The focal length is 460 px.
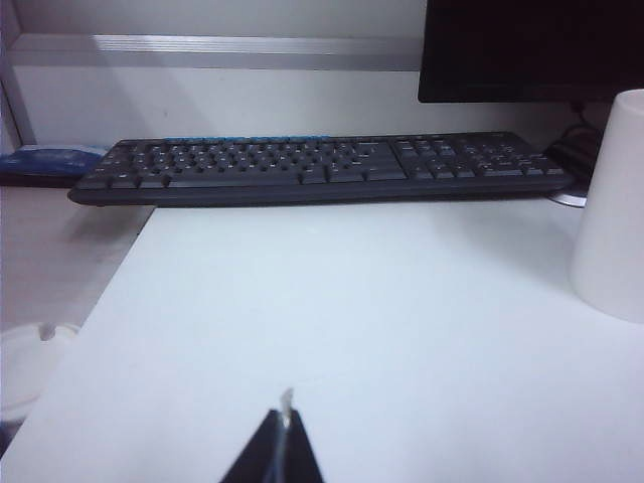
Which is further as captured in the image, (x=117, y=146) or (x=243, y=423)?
(x=117, y=146)

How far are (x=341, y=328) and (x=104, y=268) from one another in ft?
0.78

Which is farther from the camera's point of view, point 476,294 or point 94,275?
point 94,275

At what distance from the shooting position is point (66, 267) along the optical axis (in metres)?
0.41

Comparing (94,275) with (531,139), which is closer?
(94,275)

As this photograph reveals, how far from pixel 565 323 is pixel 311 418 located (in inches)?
6.70

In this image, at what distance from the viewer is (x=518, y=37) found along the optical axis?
0.39m

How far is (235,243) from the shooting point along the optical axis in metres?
0.36

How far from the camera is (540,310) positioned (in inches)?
11.65

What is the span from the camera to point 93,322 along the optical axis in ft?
0.93

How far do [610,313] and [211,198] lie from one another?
0.31 meters

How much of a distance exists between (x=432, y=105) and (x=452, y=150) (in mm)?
149

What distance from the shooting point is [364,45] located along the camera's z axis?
558 mm

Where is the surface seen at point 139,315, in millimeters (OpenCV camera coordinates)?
(-120, 46, 288)

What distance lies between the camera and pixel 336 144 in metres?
0.48

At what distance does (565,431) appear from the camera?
0.22m

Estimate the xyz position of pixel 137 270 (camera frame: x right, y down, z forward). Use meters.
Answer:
(-0.139, 0.020, 0.329)

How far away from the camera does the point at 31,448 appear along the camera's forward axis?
0.688ft

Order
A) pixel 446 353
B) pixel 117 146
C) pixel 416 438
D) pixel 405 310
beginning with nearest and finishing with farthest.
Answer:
pixel 416 438 → pixel 446 353 → pixel 405 310 → pixel 117 146

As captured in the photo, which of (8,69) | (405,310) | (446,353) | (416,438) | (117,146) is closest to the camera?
(416,438)

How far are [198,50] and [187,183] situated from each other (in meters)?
0.24

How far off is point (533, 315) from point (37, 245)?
17.12 inches

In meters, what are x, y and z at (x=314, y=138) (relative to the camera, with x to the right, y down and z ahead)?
(-0.018, -0.114, 0.497)
